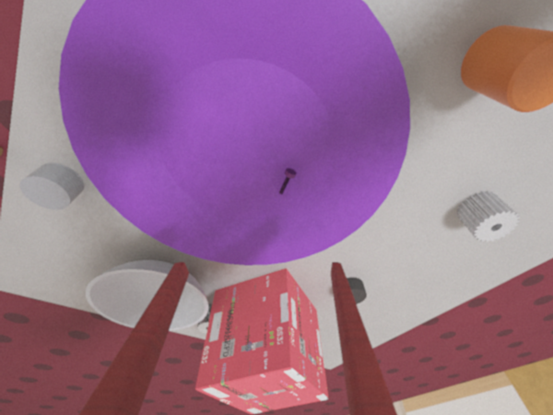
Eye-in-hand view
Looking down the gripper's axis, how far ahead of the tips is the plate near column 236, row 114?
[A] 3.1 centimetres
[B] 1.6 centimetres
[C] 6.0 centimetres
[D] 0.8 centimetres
C
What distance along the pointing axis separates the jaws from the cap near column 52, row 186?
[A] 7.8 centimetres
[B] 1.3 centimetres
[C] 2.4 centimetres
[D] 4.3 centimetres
D
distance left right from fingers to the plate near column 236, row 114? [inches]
0.5 inches left
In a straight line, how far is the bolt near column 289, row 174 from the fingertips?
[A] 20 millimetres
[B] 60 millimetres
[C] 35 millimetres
B
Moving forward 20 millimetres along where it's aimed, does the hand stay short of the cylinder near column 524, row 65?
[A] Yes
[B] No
A
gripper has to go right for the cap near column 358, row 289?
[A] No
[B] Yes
B
